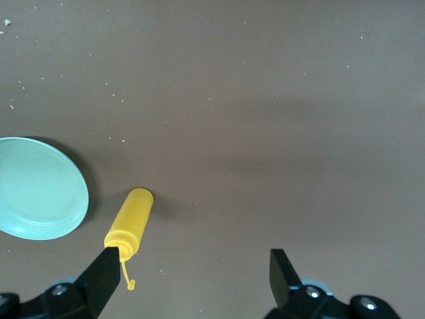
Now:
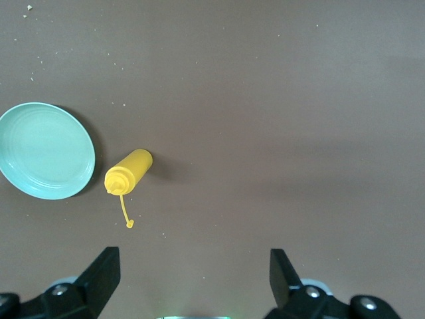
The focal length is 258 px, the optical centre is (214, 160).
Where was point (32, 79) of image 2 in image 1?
[12, 107]
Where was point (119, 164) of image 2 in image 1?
[119, 221]
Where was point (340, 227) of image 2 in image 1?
[343, 266]
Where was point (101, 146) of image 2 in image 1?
[96, 183]
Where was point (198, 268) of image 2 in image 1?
[197, 302]
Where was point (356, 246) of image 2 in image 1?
[357, 283]
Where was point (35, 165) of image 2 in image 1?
[18, 201]
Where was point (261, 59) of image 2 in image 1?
[281, 98]
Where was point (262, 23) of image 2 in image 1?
[287, 59]
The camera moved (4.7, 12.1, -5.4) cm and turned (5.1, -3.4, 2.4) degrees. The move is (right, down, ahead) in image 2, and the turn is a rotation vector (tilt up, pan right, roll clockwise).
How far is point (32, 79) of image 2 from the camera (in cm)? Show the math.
In image 1: (12, 107)
Lens distortion: small
Corrected for the turn = (12, 107) rotated by (-5.1, 3.4, -2.4) degrees = (36, 140)
Disparity in y = 140 - 79 = 61 px
Pixels from centre = 140 - 160 = -20 px
Depth = (focal length · move down - pixels from centre · move ahead) / disparity = (258 · 12.1 - (-20) · (-5.4)) / 61 = (3121.8 - 108) / 61 = 3013.8 / 61 = 49.4 cm
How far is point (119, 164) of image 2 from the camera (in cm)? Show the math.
In image 1: (119, 221)
Lens distortion: small
Corrected for the turn = (119, 221) rotated by (-5.1, 3.4, -2.4) degrees = (137, 248)
Disparity in y = 248 - 164 = 84 px
Pixels from centre = 248 - 160 = 88 px
Depth = (focal length · move down - pixels from centre · move ahead) / disparity = (258 · 12.1 - 88 · (-5.4)) / 84 = (3121.8 - (-475.2)) / 84 = 3597 / 84 = 42.8 cm
